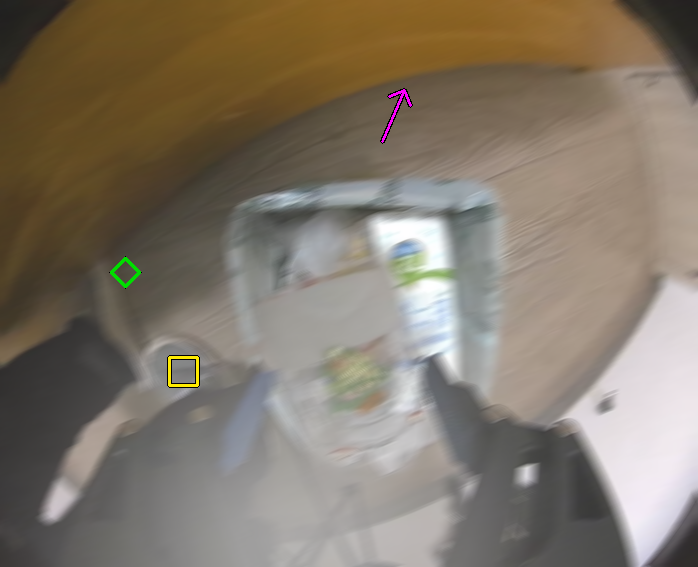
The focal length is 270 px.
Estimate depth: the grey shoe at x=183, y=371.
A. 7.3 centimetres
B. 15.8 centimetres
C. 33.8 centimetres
C

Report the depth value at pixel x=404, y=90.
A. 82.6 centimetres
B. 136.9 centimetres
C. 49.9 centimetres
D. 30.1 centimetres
D

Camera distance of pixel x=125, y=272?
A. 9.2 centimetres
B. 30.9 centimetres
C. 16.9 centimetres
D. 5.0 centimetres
B

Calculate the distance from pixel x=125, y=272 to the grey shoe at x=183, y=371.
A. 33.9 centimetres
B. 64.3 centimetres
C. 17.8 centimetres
C

